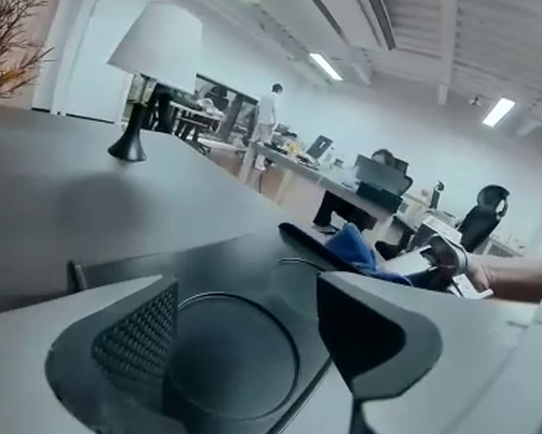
If I'm looking through this camera, how far away is the point at (280, 211) (cm)?
57 cm

Estimate the camera's range to the point at (362, 227). In cm, please.
195 cm

How far into the scene is the point at (104, 0), counting from the camera (cm)?
147 cm

